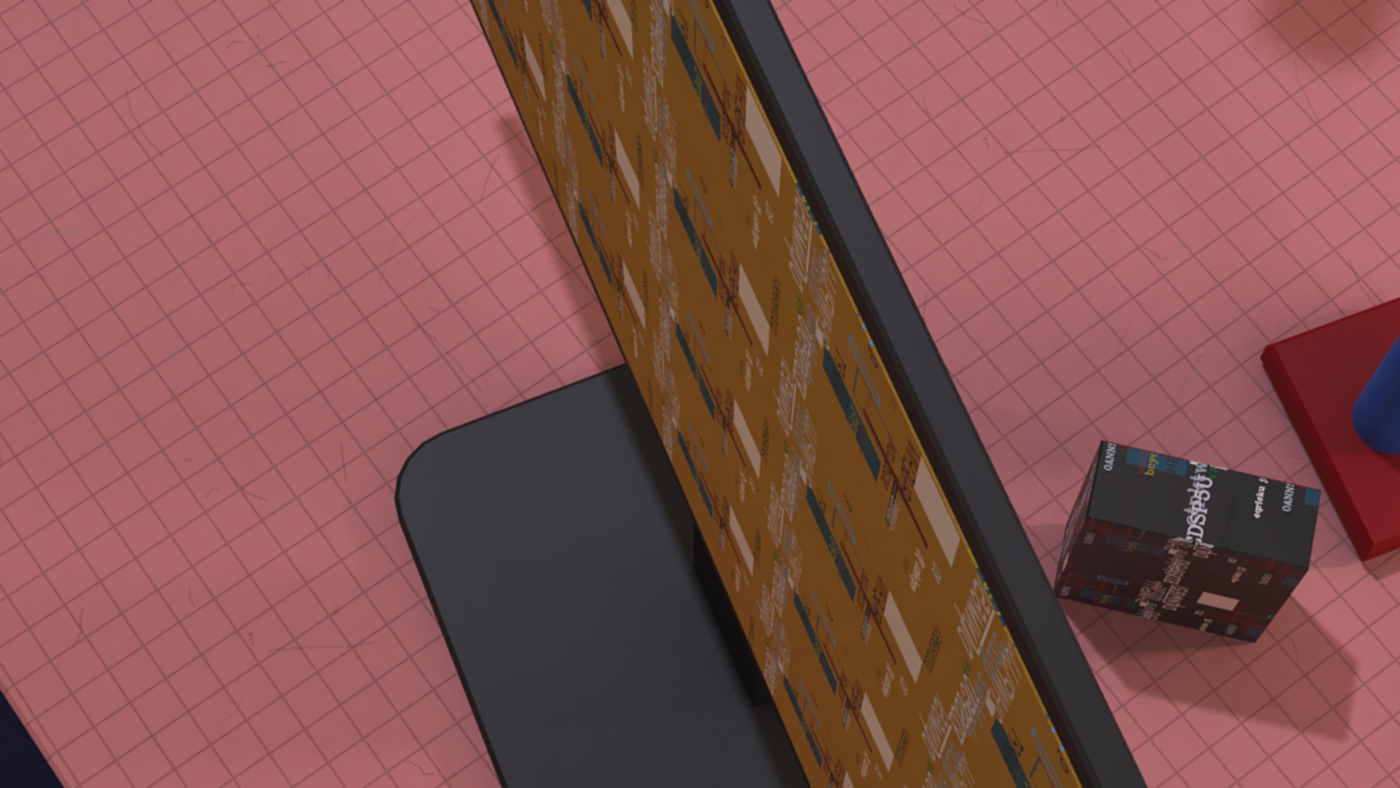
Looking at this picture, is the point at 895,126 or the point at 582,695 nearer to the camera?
the point at 582,695

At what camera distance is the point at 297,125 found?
982 millimetres

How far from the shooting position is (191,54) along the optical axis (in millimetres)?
993

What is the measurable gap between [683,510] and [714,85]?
1.400ft

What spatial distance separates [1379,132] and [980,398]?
0.628ft

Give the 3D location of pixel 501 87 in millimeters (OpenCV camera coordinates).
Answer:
(-76, -118, 988)

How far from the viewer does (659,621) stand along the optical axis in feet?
2.950

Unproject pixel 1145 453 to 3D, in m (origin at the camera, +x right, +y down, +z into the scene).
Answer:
(0.146, 0.020, 0.841)

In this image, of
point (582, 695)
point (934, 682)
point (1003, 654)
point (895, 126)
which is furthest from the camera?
point (895, 126)

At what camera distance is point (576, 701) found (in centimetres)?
88.8

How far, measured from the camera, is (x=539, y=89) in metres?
0.755

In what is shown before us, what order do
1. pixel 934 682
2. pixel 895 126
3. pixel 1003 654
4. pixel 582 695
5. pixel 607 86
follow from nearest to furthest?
pixel 1003 654
pixel 934 682
pixel 607 86
pixel 582 695
pixel 895 126

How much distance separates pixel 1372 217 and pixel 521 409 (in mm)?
329

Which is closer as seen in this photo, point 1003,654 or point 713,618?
point 1003,654

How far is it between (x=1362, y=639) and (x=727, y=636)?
0.226 meters

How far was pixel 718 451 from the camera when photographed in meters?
0.674

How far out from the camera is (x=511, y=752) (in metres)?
0.882

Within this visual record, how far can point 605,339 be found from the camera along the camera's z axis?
3.115 ft

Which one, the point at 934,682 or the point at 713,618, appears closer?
the point at 934,682

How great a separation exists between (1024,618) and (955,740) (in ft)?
0.298

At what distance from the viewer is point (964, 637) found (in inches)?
18.27

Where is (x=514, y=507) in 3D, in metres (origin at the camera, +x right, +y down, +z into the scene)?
(-0.066, 0.040, 0.914)

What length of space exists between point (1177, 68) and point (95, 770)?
481 millimetres
